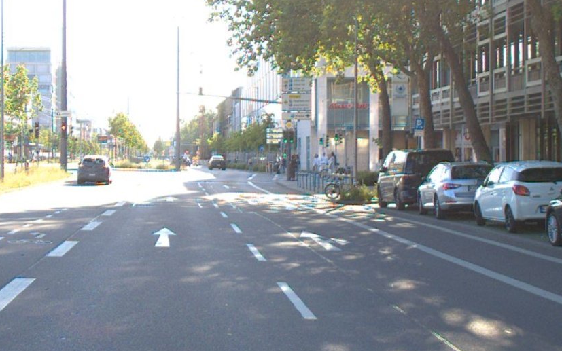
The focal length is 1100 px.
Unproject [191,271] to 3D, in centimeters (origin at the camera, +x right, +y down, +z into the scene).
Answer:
(-117, 120, 1435)

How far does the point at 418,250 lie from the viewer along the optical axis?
18880mm

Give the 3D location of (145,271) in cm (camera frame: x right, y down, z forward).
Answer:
(-176, 119, 1425)

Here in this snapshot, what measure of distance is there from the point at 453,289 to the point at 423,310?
2002mm

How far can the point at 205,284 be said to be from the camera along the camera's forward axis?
12.8 m

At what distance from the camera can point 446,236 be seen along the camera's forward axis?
22389 mm

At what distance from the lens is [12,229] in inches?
830

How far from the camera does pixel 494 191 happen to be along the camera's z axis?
25.5 metres

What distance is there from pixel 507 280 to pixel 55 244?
7.59m

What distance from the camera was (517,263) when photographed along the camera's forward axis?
668 inches

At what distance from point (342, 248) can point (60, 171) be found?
48499 millimetres

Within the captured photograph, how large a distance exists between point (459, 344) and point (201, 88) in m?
66.1

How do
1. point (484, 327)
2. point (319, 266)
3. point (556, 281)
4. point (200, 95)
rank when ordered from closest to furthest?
point (484, 327)
point (556, 281)
point (319, 266)
point (200, 95)

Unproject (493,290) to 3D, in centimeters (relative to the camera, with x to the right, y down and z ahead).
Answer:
(250, 130, 1328)

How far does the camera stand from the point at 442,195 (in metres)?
29.6

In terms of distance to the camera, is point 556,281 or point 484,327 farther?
point 556,281

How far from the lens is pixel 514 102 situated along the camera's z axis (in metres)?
54.9

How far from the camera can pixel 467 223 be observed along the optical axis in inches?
1065

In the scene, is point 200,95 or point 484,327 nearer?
point 484,327

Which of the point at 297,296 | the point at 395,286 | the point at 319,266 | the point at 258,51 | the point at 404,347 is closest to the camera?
the point at 404,347

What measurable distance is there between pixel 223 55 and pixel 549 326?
43.0 meters

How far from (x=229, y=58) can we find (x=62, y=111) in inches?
963
